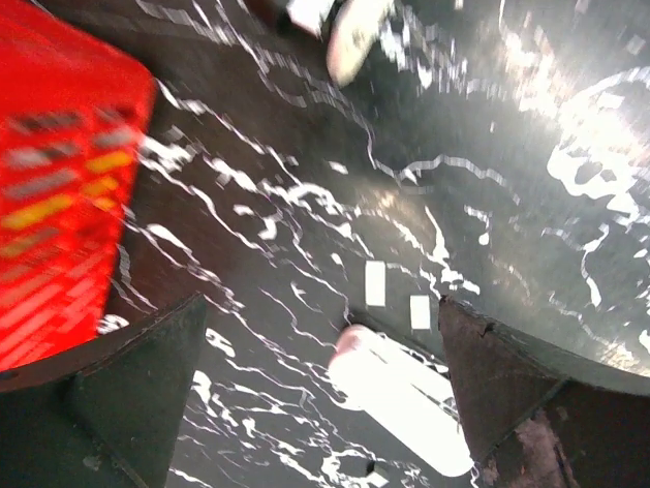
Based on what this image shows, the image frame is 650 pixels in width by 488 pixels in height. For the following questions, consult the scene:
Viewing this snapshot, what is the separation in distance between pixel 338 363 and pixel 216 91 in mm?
180

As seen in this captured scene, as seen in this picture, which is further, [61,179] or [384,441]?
[384,441]

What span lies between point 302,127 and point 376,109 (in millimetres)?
44

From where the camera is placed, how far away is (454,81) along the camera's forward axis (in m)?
0.21

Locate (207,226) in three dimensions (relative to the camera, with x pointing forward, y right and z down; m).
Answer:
(0.273, -0.080, -0.012)

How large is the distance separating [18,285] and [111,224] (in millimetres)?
78

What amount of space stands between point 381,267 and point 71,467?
0.20m

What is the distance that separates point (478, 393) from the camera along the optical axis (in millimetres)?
107

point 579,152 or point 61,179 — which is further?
point 579,152

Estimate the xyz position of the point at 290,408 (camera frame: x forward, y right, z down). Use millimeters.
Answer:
(325, -28, 134)

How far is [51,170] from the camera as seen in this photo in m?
0.18

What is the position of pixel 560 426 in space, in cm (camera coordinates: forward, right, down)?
(7.1, 4.2, 3.2)

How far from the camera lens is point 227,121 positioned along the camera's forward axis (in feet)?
0.79

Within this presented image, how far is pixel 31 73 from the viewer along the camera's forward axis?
0.479 ft

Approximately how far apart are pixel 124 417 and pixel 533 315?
0.24 metres

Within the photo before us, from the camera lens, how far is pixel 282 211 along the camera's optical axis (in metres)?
0.26

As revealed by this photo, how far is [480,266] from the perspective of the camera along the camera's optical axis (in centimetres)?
24.4

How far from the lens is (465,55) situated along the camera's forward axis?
20.2 cm

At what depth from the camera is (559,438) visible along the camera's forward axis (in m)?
0.07

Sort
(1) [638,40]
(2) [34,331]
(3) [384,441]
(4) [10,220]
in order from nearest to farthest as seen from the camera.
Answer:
(4) [10,220] < (1) [638,40] < (2) [34,331] < (3) [384,441]

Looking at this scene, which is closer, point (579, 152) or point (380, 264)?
point (579, 152)

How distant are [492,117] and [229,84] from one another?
0.480 feet

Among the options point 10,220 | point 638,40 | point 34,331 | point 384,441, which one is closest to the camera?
point 10,220
